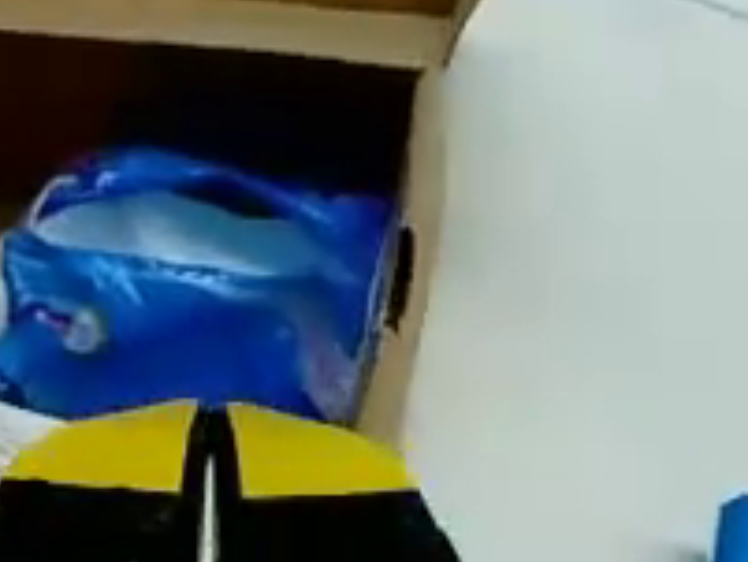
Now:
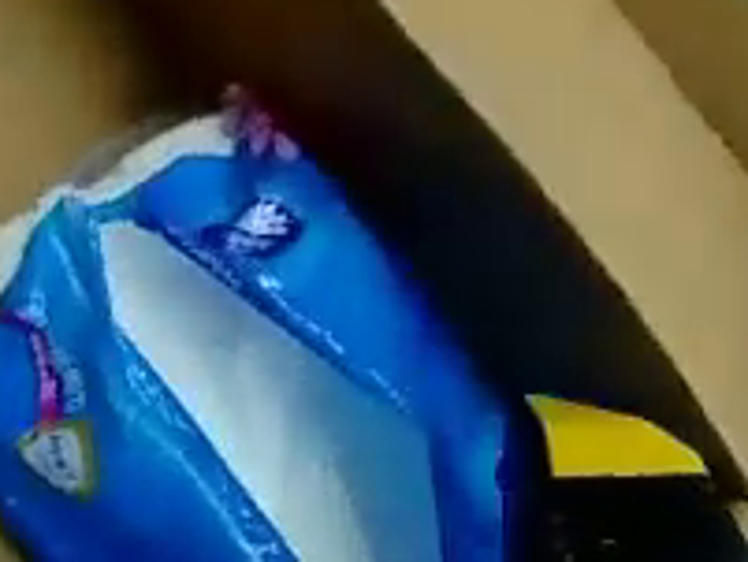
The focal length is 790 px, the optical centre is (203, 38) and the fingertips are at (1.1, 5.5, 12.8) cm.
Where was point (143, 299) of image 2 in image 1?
[73, 235]
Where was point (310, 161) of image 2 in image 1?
[117, 149]
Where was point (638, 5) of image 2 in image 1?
out of view
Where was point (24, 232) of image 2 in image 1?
[1, 280]
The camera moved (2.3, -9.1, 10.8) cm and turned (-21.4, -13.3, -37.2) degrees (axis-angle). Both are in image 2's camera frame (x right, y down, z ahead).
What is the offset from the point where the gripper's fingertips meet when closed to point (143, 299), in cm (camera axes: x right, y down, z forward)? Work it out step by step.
Match in image 1: (73, 235)
Lens distortion: small
Without the rotation = (73, 235) rotated by (21.4, 13.3, 37.2) degrees = (250, -104)
Shift in y = -104 - 299 = -403 px
Pixels from centre = -104 - 38 = -142 px
Depth = (focal length · move down - pixels from centre · move ahead) / shift = (790 · (-9.1) - (-142) · 10.8) / (-403) = (-7189 - (-1533.6)) / (-403) = -5655.4 / (-403) = 14.0 cm
Right of the camera ≈ -1.1 cm
Down from the camera ≈ 4.8 cm
Offset = (right, down, depth) - fingertips = (-1.1, 4.8, 14.0) - (1.1, 5.5, 12.8) = (-2.2, -0.7, 1.2) cm
If I closed now, would that point be between the fingertips? maybe
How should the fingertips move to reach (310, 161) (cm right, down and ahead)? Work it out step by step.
Match in image 1: (117, 149)
Lens distortion: small
Without the rotation = (117, 149) rotated by (21.4, 13.3, 37.2) degrees = (335, -148)
Shift in y = -148 - 161 = -309 px
Pixels from centre = -148 - 38 = -186 px
Depth = (focal length · move down - pixels from centre · move ahead) / shift = (790 · (-9.1) - (-186) · 10.8) / (-309) = (-7189 - (-2008.8)) / (-309) = -5180.2 / (-309) = 16.8 cm
Right of the camera = (x - centre x) · depth / focal length = (310 - 203) · 16.8 / 790 = 2.3 cm
Down from the camera = (y - centre y) · depth / focal length = (161 - 38) · 16.8 / 790 = 2.6 cm
Offset = (right, down, depth) - fingertips = (2.3, 2.6, 16.8) - (1.1, 5.5, 12.8) = (1.2, -2.9, 4.0) cm
If I closed now, would that point be between the fingertips? no
